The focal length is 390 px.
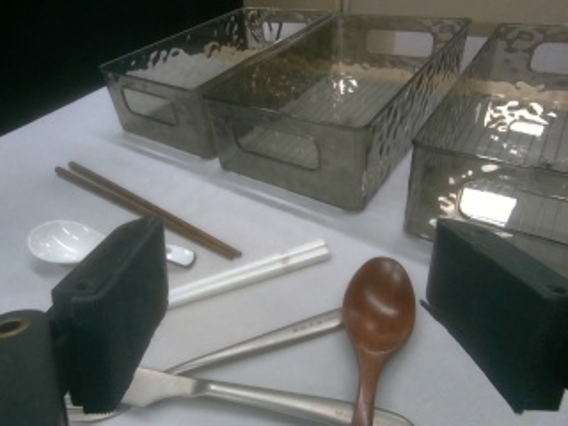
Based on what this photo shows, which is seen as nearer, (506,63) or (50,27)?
(506,63)

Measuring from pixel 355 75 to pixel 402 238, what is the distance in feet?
0.98

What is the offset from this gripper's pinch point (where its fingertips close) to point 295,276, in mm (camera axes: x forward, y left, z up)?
(157, -5, -37)

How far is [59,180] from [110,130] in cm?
10.2

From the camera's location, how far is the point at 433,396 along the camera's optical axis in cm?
20.2

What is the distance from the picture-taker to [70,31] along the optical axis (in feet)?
1.86

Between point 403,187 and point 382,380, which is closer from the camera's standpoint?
point 382,380

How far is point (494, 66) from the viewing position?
0.42m

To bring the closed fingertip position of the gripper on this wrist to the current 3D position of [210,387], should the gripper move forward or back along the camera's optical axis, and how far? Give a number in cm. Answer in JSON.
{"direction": "forward", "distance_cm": 9.1}

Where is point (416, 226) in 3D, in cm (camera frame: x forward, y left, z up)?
(27.9, -9.3, -0.9)

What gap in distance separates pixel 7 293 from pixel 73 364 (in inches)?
10.91

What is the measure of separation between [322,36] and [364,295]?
35.9 centimetres

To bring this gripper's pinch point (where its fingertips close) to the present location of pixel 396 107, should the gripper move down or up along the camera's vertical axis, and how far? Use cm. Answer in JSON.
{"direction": "up", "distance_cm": 8.7}

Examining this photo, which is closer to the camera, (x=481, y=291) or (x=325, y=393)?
(x=481, y=291)

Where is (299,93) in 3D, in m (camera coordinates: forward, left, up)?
(0.463, -0.017, 0.143)

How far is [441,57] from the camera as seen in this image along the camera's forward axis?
1.183ft

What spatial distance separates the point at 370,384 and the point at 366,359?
14mm

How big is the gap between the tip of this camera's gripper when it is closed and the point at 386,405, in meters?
0.14

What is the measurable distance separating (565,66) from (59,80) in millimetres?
657

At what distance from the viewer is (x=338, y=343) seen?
22.8 centimetres

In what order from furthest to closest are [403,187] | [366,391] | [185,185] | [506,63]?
[506,63] → [185,185] → [403,187] → [366,391]

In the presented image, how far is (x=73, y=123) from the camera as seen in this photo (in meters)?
0.49

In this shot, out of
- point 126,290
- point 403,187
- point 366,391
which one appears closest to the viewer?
point 126,290

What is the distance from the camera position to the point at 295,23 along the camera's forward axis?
543mm

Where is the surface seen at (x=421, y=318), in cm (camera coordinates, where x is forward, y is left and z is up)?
(23.6, -8.2, -6.3)

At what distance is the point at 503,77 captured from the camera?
0.42 meters

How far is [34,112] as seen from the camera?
0.57m
